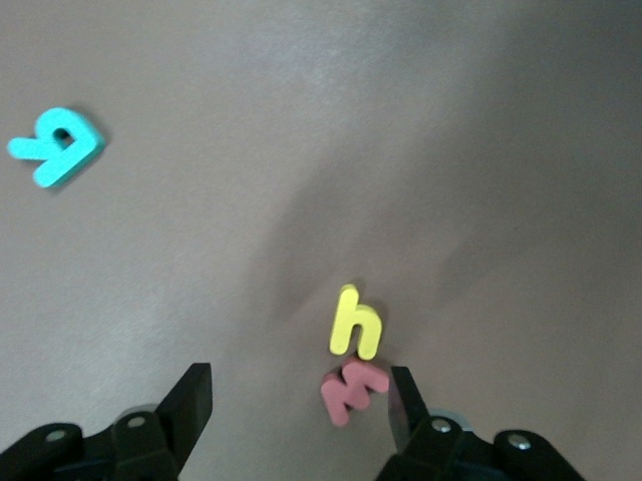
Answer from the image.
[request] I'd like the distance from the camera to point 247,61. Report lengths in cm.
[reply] 17.8 cm
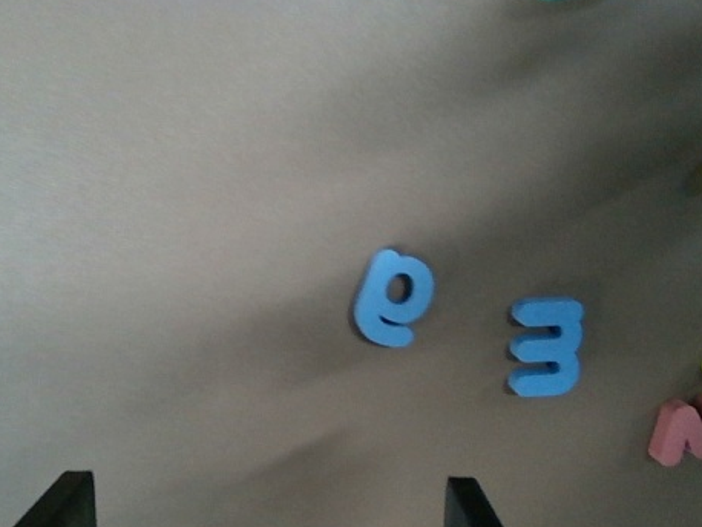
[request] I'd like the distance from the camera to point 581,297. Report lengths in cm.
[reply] 22.9 cm
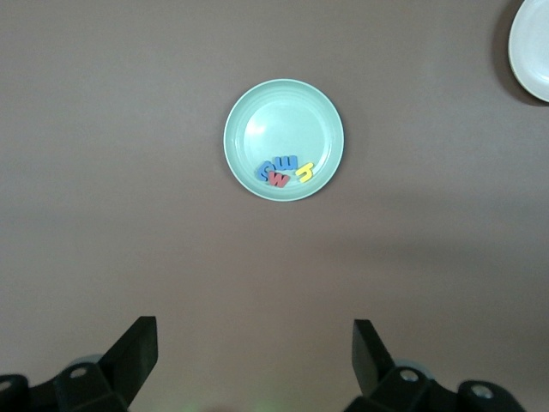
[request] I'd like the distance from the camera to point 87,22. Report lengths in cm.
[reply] 55.0 cm
